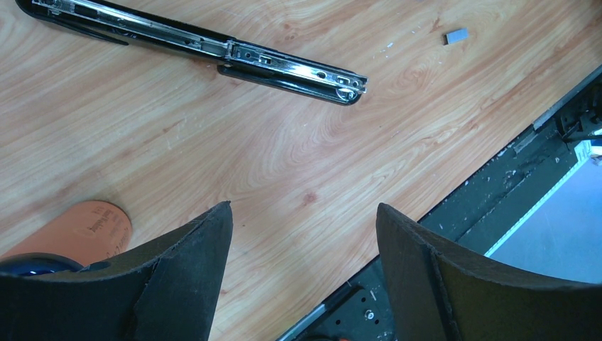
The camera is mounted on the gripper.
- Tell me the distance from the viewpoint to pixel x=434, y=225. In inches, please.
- 16 inches
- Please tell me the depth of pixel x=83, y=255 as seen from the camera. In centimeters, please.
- 18 centimeters
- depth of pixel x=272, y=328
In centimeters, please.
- 34 centimeters
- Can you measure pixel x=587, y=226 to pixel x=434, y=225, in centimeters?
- 37 centimeters
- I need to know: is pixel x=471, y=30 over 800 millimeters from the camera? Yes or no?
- No
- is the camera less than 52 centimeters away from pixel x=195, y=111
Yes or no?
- Yes
